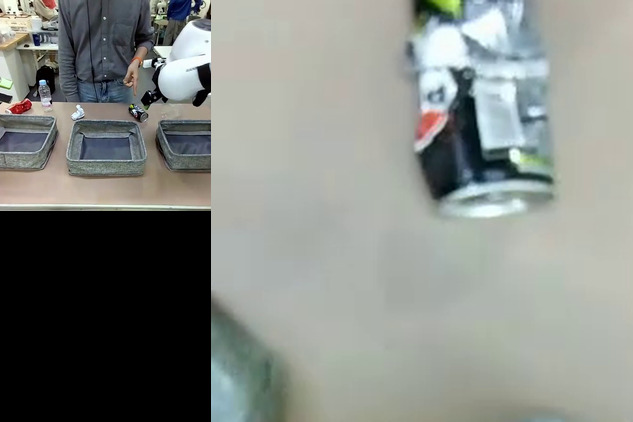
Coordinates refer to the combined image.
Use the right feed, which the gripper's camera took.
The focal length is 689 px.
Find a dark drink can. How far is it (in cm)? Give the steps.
Pixel: (475, 79)
Endpoints: (417, 86), (547, 76)
Size in pixels = sqrt((547 - 417)^2 + (86 - 76)^2) = 130 px
True size ≈ 5.4 cm
Distance = focal length * true size / size in pixels = 689 * 5.4 / 130 = 28.6 cm
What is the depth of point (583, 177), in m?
0.305
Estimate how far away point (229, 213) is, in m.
0.300
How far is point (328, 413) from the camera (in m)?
0.299
